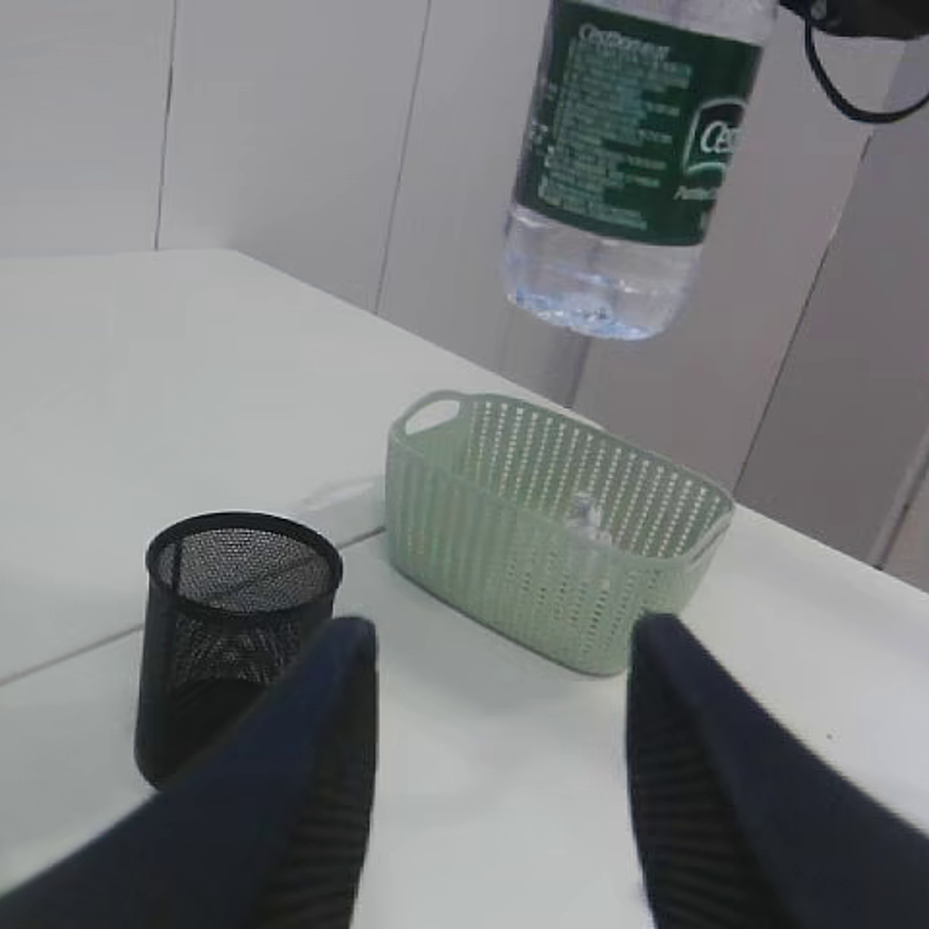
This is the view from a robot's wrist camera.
(1) To move the pen holder @ column 237, row 641 away from the middle of the image, do I slide it right or left?
Solution: Left
(2) If you covered the half of the photo that doesn't show the part of the pen holder @ column 237, row 641, which half would stay visible, left or right?
Solution: Left
